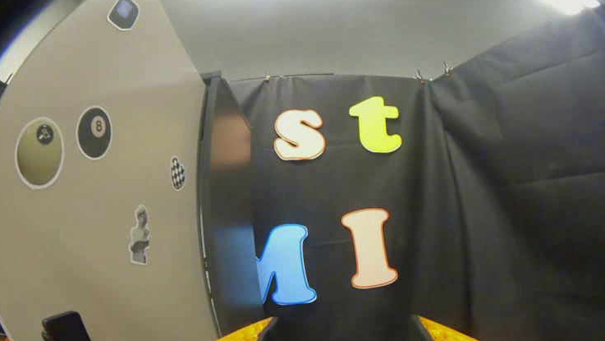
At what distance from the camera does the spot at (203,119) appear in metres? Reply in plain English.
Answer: I'd estimate 0.434 metres.
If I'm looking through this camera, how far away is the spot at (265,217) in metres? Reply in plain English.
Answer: About 0.846 metres.
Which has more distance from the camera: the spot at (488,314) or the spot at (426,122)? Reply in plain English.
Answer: The spot at (426,122) is the more distant one.
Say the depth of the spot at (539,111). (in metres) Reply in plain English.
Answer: I'd say 0.541 metres.
